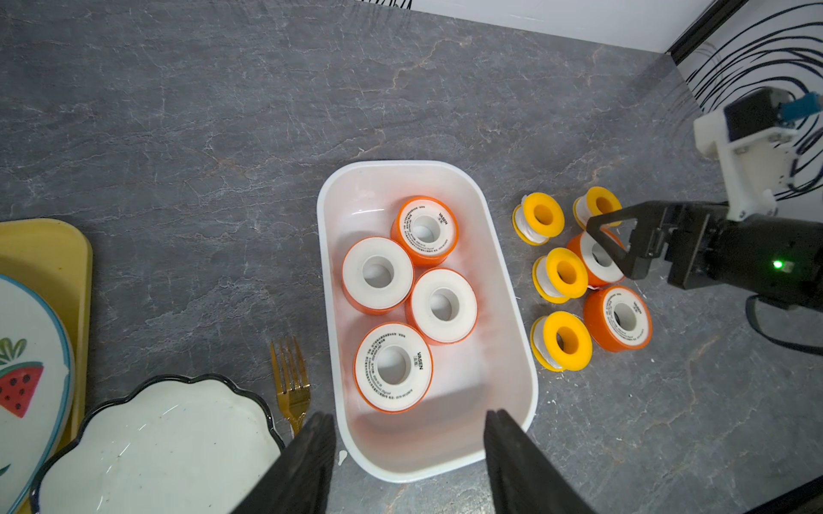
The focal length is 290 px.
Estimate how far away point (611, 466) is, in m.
0.297
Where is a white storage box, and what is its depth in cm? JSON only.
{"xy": [326, 276], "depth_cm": 22.7}
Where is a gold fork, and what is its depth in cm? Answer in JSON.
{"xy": [291, 381], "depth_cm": 25.3}
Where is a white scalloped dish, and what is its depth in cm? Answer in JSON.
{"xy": [156, 445], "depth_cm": 21.3}
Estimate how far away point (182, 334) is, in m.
0.248
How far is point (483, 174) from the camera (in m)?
0.387
